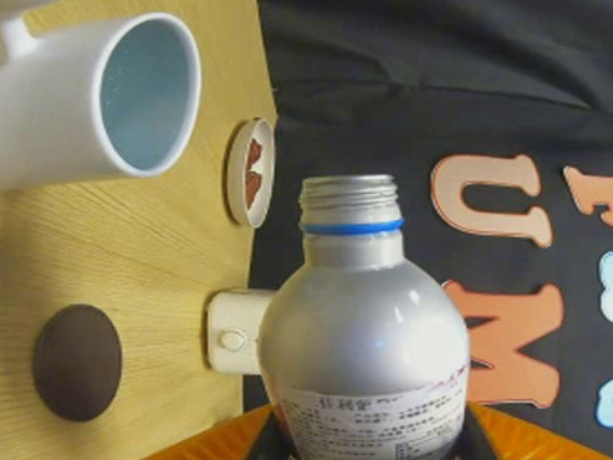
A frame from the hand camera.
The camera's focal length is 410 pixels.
Question: Please tell me the depth of the dark brown round coaster at column 77, row 362 as seen from the camera. A rough figure will do.
Answer: 226 mm.

Question: Please tell me the depth of the small white box at column 238, row 331 as seen from the camera. A rough figure will do.
Answer: 508 mm.

Question: Please tell me the depth of the spot at pixel column 190, row 372 as seen from the camera. A rough figure will do.
Answer: 471 mm.

Question: Please tell me the depth of the silver metal bottle at column 364, row 337 as seen from the camera. A rough figure will do.
Answer: 96 mm.

Question: Please tell me the depth of the spot at pixel column 425, row 423 as seen from the camera. A rough figure will do.
Answer: 97 mm.

